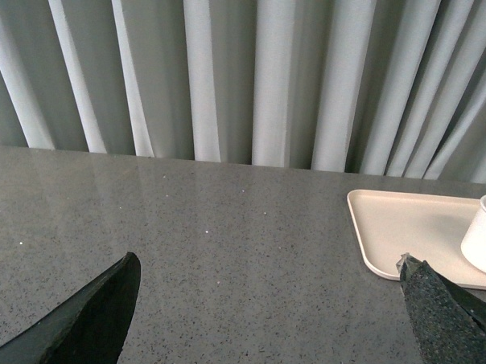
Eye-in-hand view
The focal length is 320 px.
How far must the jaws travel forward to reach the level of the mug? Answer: Around 24.6 cm to go.
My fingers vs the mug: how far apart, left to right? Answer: Something like 29.9 cm right.
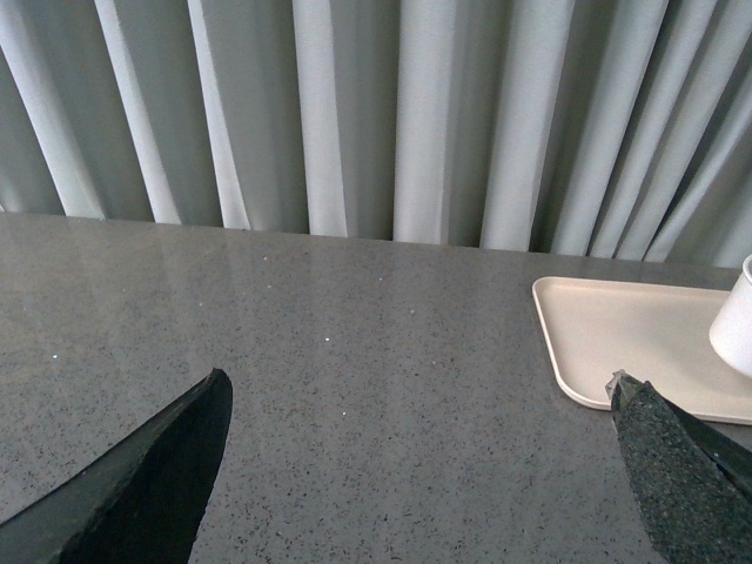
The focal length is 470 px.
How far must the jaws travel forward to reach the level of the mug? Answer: Around 24.7 cm to go.
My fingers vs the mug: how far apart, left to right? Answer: Something like 29.5 cm right.
